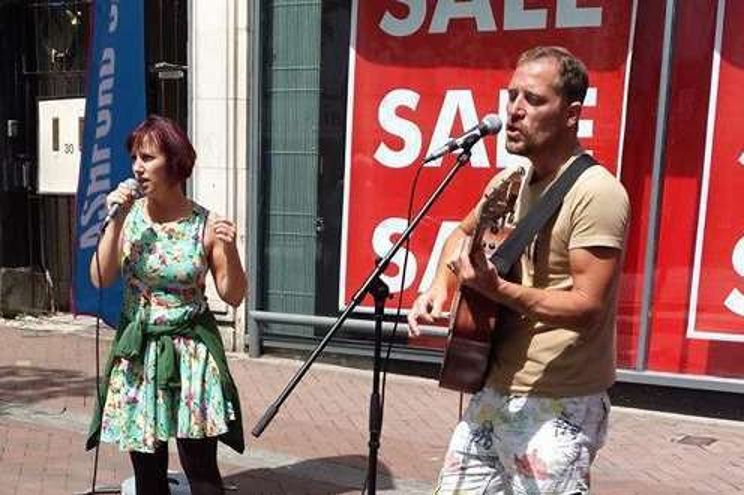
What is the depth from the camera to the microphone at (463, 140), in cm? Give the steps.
Opposite edges: (425, 164), (499, 115)
Actual size parallel to the image plane: about 26.8 cm
Size in pixels = sqrt((499 - 425)^2 + (164 - 115)^2) = 89 px
Focal length: about 850 px
Depth = focal length * actual size / size in pixels = 850 * 26.8 / 89 = 256.0 cm
